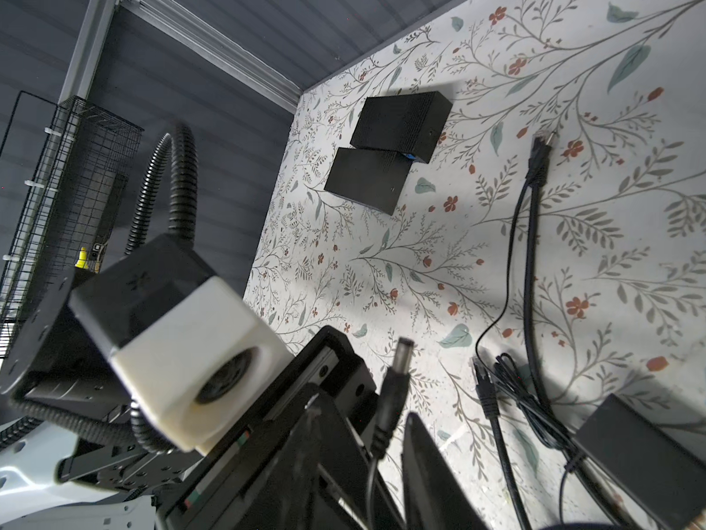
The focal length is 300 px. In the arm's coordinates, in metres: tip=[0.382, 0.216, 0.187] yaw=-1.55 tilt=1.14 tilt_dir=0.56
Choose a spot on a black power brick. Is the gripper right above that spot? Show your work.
Black power brick: pixel (648, 449)
Where the gripper would land: (536, 413)
Offset right in the picture ≈ 0.050 m
Offset up in the picture ≈ -0.014 m
Picture right, in the arm's axes = (cos(yaw), sin(yaw)) = (cos(-1.55), sin(-1.55)) = (0.021, -1.000)
Picture up, in the arm's axes = (-sin(yaw), cos(yaw)) = (1.000, 0.021)
Move = offset right × picture right + offset up × picture up = 0.050 × (0.021, -1.000) + (-0.014) × (1.000, 0.021) = (-0.013, -0.050) m
Goal = tip + move = (0.382, 0.216) + (-0.013, -0.050) = (0.369, 0.166) m
Distance to move = √((-0.013)² + (-0.050)²) = 0.052 m
Lined up (within 0.02 m)? 0.052 ≥ 0.02, so no
